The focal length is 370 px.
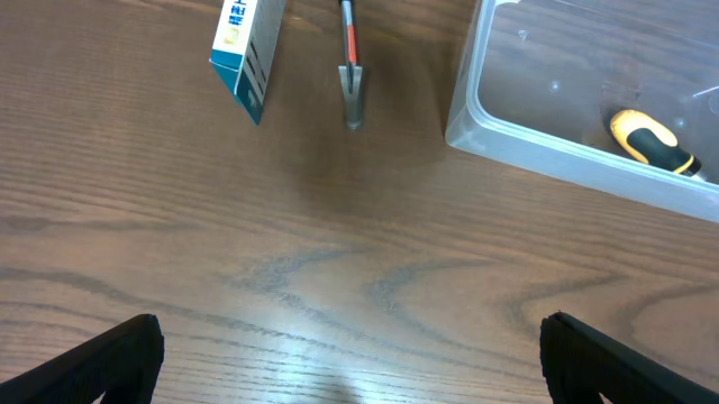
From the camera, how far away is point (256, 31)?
0.820 feet

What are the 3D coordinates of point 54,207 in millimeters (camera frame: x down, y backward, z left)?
(4, -292, 248)

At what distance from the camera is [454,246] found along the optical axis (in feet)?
1.00

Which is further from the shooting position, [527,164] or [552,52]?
[552,52]

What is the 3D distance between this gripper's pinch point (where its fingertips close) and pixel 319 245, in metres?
0.21

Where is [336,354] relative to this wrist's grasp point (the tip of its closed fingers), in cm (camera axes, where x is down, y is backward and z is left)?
(8.8, -19.7, 1.9)

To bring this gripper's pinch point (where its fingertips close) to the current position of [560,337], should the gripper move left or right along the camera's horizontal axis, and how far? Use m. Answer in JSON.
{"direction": "right", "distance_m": 0.046}

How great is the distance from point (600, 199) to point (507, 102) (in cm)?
11.7

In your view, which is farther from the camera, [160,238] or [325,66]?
[325,66]

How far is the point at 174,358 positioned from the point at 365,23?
1.057 feet

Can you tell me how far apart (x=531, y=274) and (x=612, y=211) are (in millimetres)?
93

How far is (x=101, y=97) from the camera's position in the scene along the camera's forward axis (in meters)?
0.30

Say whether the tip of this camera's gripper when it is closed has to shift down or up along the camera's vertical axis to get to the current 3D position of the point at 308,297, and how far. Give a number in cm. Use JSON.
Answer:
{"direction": "down", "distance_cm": 4.3}

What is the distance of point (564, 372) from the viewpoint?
3.20 inches

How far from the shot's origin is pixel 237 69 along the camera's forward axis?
0.23 m

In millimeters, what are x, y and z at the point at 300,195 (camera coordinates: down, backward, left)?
(-6, -303, 51)

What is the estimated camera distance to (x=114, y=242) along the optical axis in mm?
291

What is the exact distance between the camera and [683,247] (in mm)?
316

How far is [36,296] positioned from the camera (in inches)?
11.19

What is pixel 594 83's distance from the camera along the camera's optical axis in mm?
326

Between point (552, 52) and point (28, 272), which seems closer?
point (28, 272)

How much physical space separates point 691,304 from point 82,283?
508 mm

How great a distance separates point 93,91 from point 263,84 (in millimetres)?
143

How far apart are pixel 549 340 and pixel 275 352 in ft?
0.82

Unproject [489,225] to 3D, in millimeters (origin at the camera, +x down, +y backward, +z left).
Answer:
(19, -309, -108)
